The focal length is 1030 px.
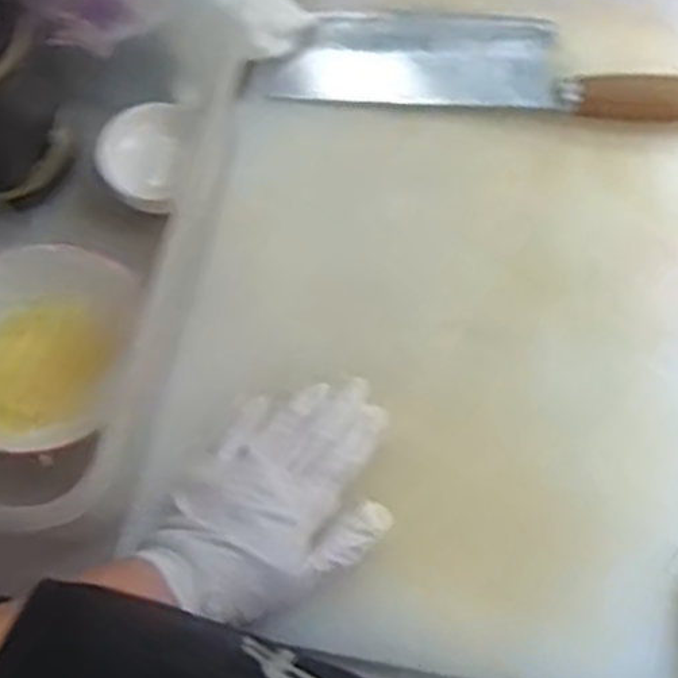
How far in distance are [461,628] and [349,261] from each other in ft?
0.79

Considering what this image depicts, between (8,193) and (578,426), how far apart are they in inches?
15.58

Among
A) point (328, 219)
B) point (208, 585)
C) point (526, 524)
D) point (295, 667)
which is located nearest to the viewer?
point (295, 667)

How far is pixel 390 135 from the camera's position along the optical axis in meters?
0.71

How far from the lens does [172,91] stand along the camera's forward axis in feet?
2.37

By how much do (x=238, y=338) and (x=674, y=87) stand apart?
1.138 feet

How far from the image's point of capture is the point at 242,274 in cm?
66.0

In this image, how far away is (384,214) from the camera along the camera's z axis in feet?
2.23

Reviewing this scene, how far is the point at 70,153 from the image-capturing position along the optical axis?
0.70 m

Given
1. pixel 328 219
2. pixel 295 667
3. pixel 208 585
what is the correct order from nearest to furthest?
pixel 295 667 → pixel 208 585 → pixel 328 219

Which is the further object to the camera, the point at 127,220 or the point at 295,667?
the point at 127,220

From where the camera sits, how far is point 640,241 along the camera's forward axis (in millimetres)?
680

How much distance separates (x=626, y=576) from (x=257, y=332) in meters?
0.27

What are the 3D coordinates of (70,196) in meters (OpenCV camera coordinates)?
(-0.181, -0.096, 0.711)

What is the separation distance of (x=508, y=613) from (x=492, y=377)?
14.6 centimetres

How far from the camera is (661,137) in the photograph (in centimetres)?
70.8

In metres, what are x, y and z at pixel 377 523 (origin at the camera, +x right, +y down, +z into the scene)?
(0.022, 0.107, 0.593)

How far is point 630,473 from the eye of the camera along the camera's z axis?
24.64 inches

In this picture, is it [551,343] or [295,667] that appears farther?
[551,343]

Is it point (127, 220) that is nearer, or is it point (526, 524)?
point (526, 524)

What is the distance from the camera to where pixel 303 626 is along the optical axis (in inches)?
22.63

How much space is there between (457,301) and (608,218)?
123 mm

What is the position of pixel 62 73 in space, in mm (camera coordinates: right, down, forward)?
(-181, -174, 691)
